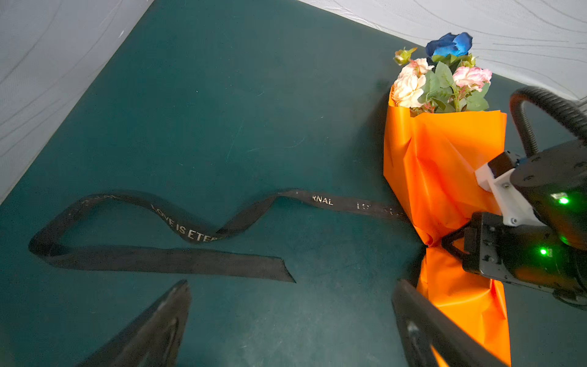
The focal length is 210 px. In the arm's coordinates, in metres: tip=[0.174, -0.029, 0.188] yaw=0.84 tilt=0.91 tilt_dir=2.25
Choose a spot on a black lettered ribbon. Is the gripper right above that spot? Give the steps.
Black lettered ribbon: pixel (165, 258)
Where the gripper would land: (259, 284)
Gap right in the image ≈ -0.113 m
Gap up in the image ≈ 0.027 m
Image right, in the arm's axes = (cos(yaw), sin(yaw)) = (cos(0.84), sin(0.84)) = (0.667, 0.745)
Image up, in the arm's axes = (-sin(yaw), cos(yaw)) = (-0.745, 0.667)
Move = gap right × image right + gap up × image up = -0.113 × (0.667, 0.745) + 0.027 × (-0.745, 0.667) = (-0.095, -0.066) m
Goal = tip + move = (0.174, -0.029) + (-0.095, -0.066) = (0.079, -0.095) m
Length of the move = √((-0.095)² + (-0.066)²) = 0.116 m
Lined up (within 0.02 m)? 0.116 ≥ 0.02, so no
